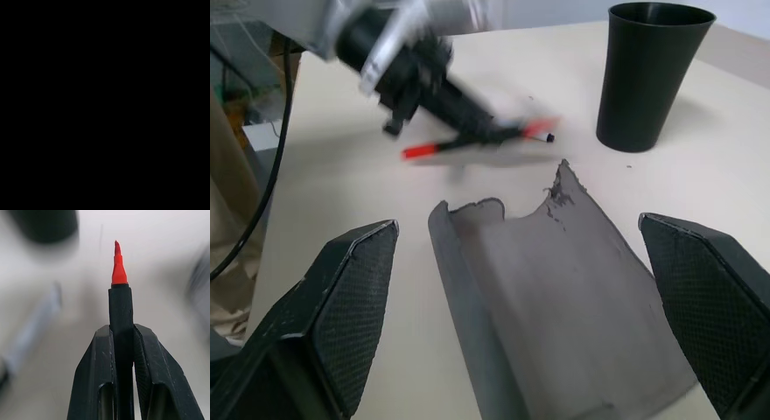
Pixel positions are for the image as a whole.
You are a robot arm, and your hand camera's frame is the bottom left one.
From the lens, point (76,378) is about 63 mm away.
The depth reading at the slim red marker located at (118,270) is 100 mm.
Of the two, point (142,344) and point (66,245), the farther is point (66,245).
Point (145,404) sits 63 mm from the camera.
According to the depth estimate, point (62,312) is 146 mm from the camera.
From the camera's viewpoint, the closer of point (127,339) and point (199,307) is point (127,339).
